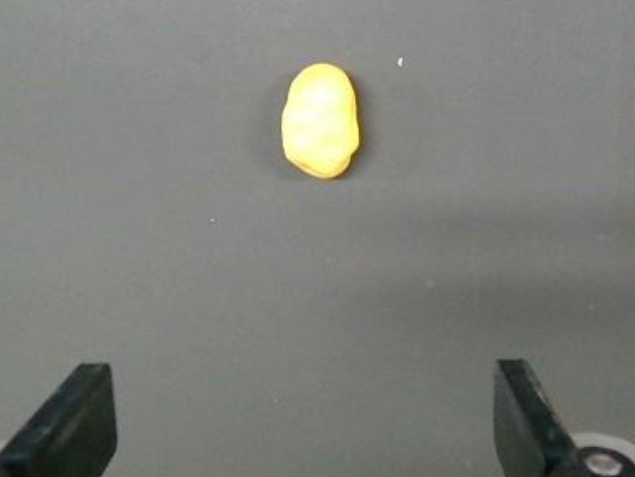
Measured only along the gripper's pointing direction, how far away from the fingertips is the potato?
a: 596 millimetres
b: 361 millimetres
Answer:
b: 361 millimetres
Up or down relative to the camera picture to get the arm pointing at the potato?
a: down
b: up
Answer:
b: up
